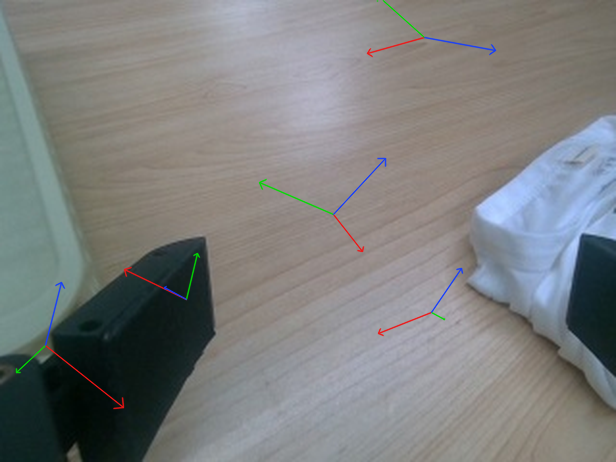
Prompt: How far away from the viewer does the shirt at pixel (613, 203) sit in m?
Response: ~0.188m.

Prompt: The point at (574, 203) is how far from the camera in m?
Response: ~0.189m.

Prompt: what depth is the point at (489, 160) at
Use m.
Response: ~0.270m.

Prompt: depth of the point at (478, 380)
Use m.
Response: ~0.179m.

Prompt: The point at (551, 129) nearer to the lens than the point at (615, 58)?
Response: Yes.

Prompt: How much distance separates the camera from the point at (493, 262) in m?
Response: ~0.199m.

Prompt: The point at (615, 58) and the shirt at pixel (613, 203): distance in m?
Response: ~0.276m.

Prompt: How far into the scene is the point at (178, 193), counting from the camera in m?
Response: ~0.240m.

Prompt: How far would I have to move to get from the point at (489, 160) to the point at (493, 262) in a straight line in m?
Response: ~0.100m.

